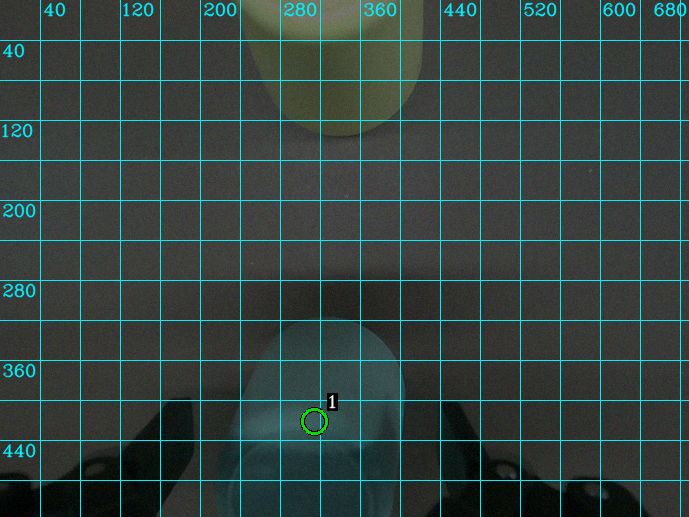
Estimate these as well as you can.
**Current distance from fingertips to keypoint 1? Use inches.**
1.7 in

